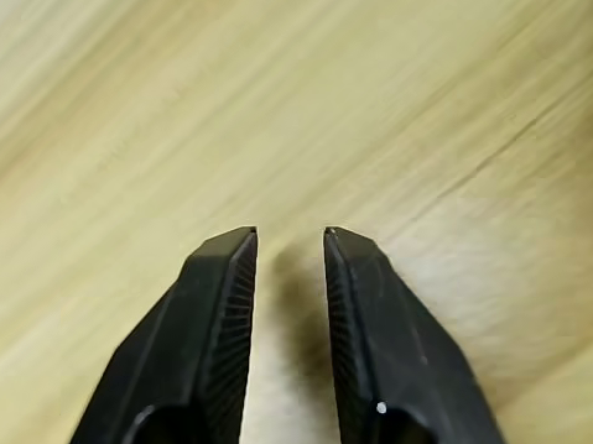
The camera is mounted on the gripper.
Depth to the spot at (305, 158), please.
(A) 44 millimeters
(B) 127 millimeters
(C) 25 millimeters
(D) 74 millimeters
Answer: B
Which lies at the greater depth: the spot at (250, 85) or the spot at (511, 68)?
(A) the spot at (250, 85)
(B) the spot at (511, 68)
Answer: A
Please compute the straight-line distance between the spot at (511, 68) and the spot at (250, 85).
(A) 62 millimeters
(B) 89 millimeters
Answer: B
